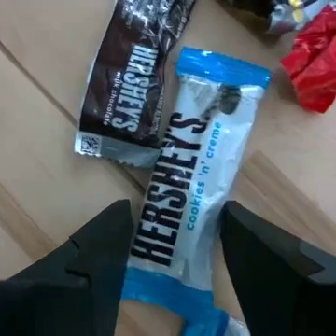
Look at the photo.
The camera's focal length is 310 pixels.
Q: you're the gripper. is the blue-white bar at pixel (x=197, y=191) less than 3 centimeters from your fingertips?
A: yes
